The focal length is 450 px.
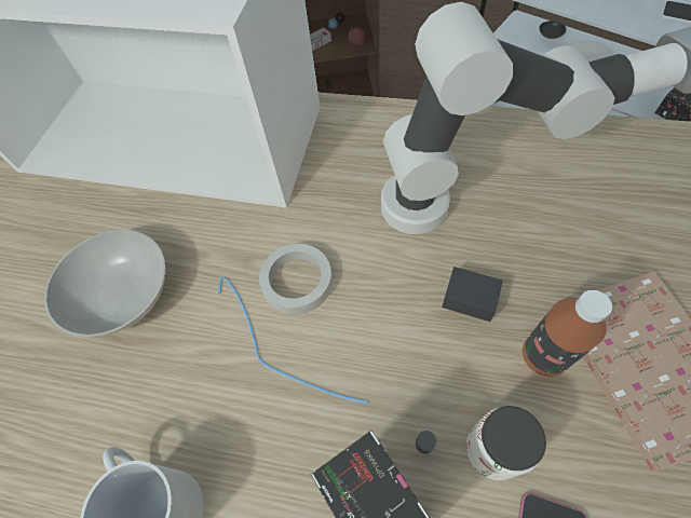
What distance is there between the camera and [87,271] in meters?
0.675

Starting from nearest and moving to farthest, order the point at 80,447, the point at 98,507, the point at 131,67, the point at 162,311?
the point at 98,507, the point at 80,447, the point at 162,311, the point at 131,67

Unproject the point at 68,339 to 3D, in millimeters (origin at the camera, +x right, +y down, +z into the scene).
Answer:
(-393, 114, 641)

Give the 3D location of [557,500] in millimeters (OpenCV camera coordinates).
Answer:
(236, 269, 504)

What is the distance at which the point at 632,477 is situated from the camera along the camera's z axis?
1.675ft

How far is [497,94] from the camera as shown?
0.492 m

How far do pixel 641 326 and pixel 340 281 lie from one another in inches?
15.73

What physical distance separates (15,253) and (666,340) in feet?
3.122

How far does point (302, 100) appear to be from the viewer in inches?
28.95

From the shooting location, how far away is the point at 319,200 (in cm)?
73.7

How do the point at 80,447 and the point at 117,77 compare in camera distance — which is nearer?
the point at 80,447

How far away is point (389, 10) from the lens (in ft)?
7.732

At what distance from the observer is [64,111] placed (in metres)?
0.873

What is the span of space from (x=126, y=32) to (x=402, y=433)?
2.603 ft

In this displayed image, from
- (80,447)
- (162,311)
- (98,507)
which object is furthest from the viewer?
(162,311)

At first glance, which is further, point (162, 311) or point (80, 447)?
point (162, 311)

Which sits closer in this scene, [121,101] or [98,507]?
[98,507]

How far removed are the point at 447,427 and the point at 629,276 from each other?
0.339m

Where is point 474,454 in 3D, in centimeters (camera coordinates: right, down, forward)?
(14.1, 21.5, 49.5)

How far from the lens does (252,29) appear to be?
20.09 inches

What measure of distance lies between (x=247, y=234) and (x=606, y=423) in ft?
1.801

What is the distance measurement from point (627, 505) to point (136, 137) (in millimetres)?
910

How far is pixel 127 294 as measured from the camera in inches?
26.28
